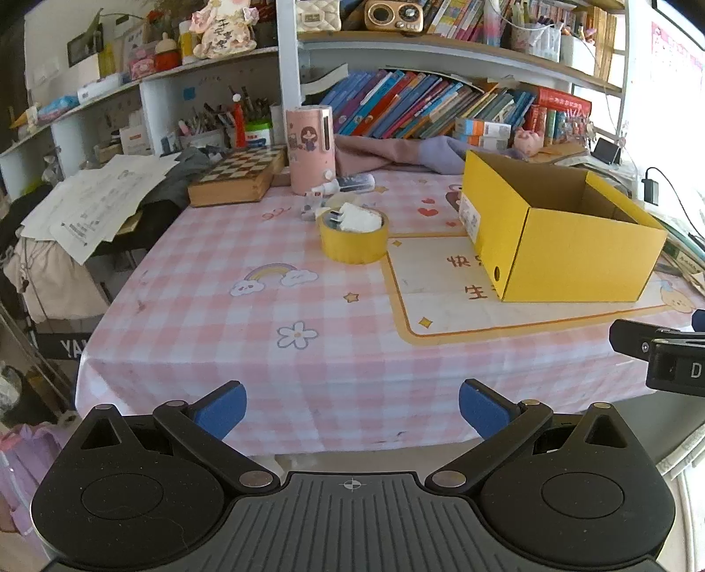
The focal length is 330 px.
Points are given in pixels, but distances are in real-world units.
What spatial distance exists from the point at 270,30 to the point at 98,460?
90.0cm

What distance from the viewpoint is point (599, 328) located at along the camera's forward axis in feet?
1.024

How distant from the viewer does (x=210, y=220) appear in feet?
1.711

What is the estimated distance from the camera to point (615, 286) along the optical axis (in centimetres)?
32.3

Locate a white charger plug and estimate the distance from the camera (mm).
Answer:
(359,218), 395 mm

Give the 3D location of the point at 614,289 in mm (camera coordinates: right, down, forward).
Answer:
(335, -19, 326)

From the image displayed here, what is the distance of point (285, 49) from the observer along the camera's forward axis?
0.547 metres

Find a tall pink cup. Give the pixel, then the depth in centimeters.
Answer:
(308,149), 52.0 centimeters

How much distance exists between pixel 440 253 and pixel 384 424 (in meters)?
0.231

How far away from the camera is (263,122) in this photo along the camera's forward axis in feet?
2.403

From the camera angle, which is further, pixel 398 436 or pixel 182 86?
pixel 182 86

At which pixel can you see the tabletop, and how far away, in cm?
(198, 334), 31.6 cm

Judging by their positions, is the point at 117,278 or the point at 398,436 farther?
the point at 117,278

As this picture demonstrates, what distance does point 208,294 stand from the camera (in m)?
0.366

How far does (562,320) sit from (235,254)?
427 mm

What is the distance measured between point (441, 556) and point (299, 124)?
0.579 meters

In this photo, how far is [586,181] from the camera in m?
0.433

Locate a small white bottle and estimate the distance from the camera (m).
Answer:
[324, 189], 0.553 m

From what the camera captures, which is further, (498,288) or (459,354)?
(498,288)

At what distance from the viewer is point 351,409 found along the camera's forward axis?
0.337m

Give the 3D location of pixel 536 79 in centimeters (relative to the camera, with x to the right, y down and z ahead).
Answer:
(59.9, -73.9, 77.1)
